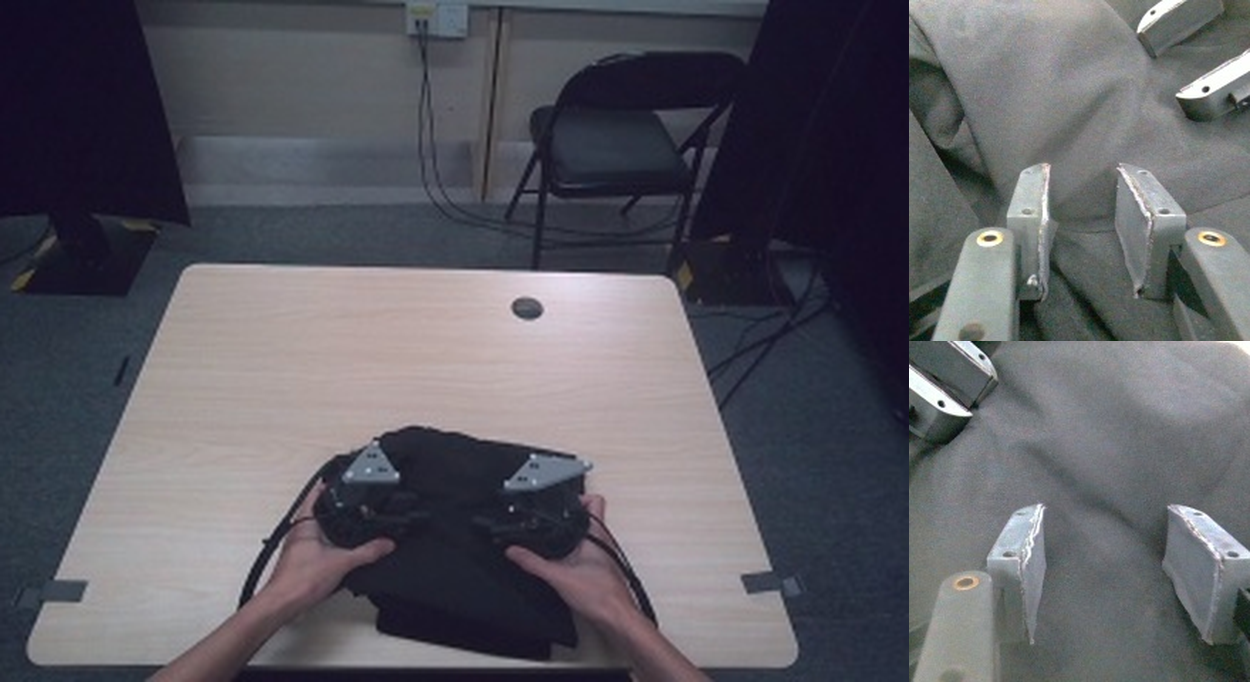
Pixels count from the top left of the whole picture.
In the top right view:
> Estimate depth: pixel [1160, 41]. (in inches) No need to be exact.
8 in, roughly.
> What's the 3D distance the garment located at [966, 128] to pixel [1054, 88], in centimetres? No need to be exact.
Somewhere around 5 cm.
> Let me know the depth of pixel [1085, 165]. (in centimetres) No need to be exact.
15 cm.
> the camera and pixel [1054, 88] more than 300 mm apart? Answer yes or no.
No
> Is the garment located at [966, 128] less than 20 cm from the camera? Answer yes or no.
Yes
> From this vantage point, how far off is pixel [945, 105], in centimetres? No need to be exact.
That's 14 cm.
